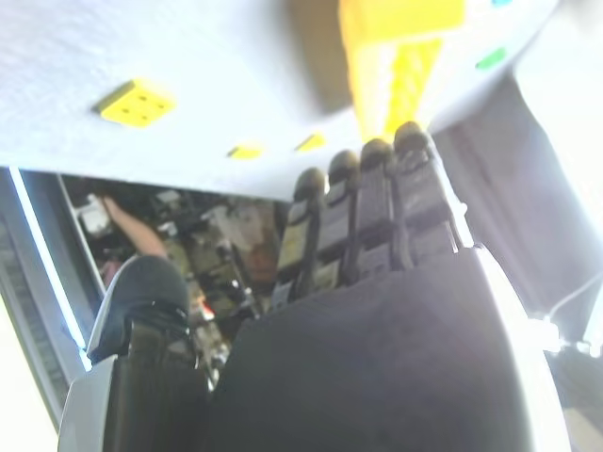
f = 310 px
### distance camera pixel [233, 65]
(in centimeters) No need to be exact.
~25 centimeters

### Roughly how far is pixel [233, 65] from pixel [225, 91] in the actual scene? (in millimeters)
~31 millimeters

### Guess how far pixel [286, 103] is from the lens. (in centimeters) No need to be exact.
~34 centimeters

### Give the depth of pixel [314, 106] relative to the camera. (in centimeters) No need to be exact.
~37 centimeters

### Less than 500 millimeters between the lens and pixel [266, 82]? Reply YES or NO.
YES

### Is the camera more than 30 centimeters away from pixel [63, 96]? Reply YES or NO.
NO

